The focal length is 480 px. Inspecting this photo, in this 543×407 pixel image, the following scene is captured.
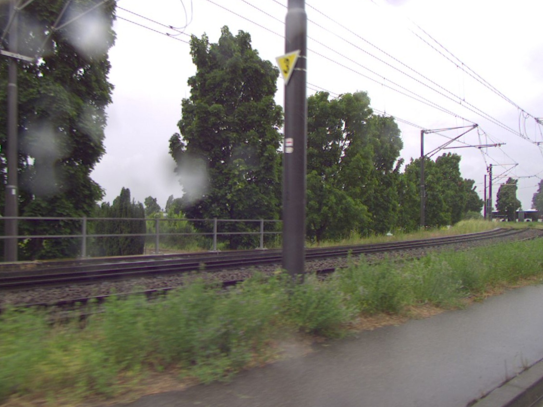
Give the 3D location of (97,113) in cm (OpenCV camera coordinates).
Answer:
(-587, -292, 1550)

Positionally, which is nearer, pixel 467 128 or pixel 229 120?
pixel 229 120

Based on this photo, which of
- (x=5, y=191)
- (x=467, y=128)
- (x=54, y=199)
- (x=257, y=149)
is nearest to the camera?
(x=5, y=191)

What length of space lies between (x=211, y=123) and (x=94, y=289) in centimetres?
1327

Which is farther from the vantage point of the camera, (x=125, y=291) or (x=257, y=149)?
(x=257, y=149)

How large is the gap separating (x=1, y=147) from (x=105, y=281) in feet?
22.7

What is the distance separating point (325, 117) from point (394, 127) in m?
12.8

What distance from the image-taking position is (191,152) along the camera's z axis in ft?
67.1

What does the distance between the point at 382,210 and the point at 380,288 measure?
3077 centimetres

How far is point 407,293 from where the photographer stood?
7.36 m

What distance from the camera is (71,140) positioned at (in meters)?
13.1

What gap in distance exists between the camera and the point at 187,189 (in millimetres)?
21174

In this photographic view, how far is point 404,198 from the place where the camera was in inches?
1793

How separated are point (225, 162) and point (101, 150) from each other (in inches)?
376

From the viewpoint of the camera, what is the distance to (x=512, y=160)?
5988cm

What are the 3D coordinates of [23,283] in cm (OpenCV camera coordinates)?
(-434, 135, 784)

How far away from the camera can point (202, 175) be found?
19976mm

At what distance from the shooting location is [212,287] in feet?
29.9

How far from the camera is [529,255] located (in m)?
10.8

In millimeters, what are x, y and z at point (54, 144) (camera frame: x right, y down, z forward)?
(-5921, -1561, 12429)

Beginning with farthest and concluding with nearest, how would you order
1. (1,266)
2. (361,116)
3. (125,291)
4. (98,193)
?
1. (361,116)
2. (98,193)
3. (1,266)
4. (125,291)

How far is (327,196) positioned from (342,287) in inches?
816

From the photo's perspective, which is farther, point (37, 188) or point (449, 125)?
point (449, 125)
